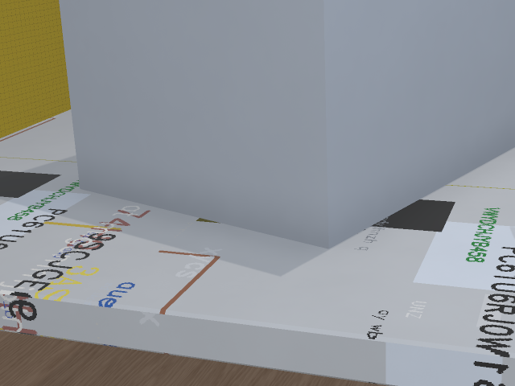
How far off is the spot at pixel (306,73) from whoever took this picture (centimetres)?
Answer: 57.3
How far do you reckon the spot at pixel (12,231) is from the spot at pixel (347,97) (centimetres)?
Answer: 27.2
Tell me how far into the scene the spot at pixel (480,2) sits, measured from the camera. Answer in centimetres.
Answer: 72.1
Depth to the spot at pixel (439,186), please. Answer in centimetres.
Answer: 71.7
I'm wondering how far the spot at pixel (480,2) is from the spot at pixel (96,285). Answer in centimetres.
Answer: 39.2
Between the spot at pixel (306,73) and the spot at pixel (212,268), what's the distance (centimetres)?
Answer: 14.1
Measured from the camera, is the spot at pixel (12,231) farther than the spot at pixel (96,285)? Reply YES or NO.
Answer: YES
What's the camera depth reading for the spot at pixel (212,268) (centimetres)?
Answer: 57.8
